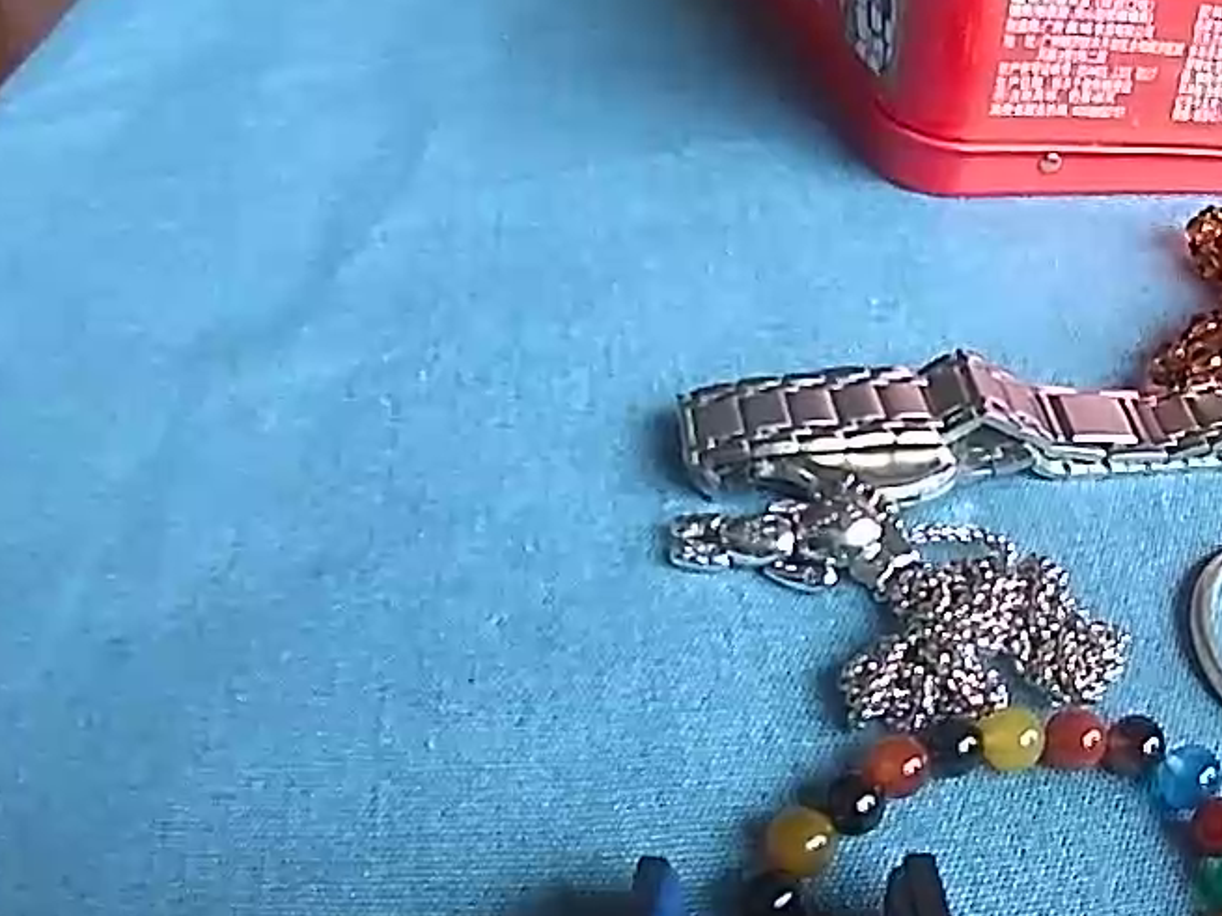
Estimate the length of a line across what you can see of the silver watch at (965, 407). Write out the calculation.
Real size ≈ 1.9 cm
Endpoints: (959, 351), (972, 472)
Size in pixels = √((972 − 959)² + (472 − 351)²) = 122 px
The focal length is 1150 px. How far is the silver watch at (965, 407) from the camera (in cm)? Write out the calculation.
Depth = focal length × real size / size in pixels = 1150 × 1.9 / 122 = 17.9 cm
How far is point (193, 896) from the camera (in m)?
0.121
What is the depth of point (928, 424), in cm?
17.1
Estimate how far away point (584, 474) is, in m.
0.169
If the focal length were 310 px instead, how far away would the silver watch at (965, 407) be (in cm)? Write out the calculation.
Depth = focal length × real size / size in pixels = 310 × 1.9 / 122 = 4.8 cm
